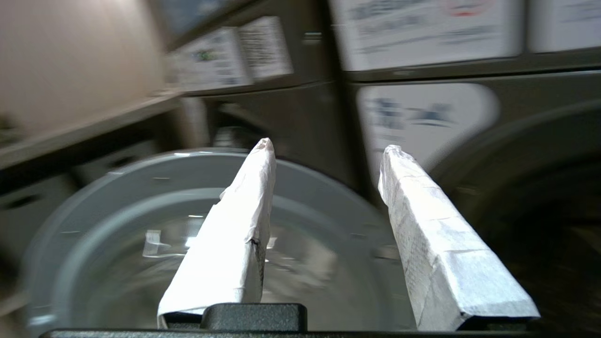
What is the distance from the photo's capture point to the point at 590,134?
23.7 cm
